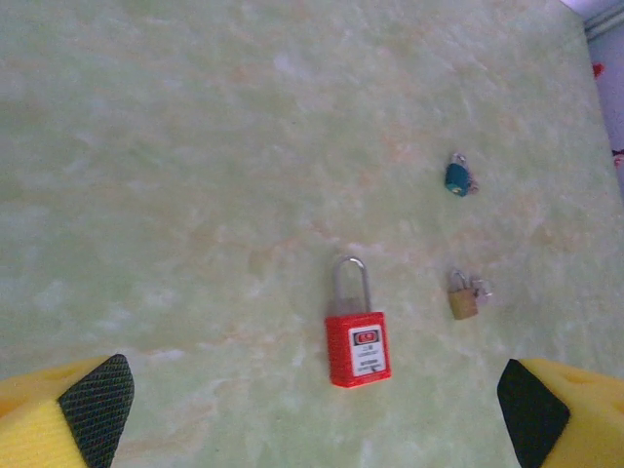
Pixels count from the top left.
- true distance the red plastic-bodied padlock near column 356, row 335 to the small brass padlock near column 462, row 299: 13.2 cm.
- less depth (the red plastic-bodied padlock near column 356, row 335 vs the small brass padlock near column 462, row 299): The red plastic-bodied padlock.
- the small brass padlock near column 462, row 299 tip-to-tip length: 4.4 cm.
